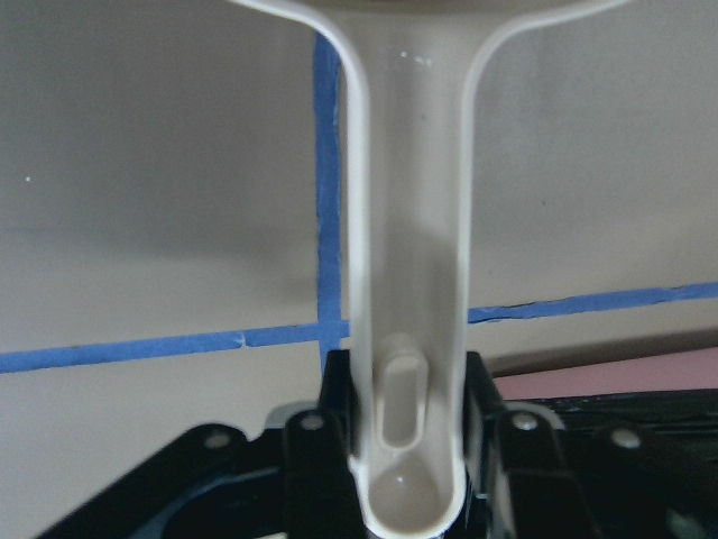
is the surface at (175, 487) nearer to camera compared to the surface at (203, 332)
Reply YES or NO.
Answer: YES
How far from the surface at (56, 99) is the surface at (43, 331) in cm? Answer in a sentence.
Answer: distance from the surface at (43, 331) to the surface at (56, 99) is roughly 9.2 centimetres
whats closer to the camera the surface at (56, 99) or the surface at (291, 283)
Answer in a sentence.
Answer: Weighing the surface at (56, 99) against the surface at (291, 283) for camera distance, the nearer is the surface at (56, 99).
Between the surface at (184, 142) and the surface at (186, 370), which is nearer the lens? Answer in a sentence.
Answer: The surface at (186, 370) and the surface at (184, 142) differ in depth, and the closer of them is the surface at (184, 142).
